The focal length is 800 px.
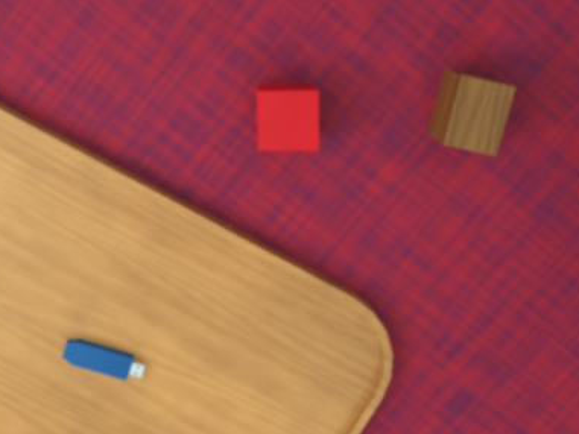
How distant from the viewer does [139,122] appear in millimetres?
400

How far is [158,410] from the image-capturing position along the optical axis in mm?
440

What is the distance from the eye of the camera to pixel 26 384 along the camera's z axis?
432mm

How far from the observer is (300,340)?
433 mm

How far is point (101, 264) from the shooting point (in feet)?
1.36

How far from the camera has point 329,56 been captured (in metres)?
0.40

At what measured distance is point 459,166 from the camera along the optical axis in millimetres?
415

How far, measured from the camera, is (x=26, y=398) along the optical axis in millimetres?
434
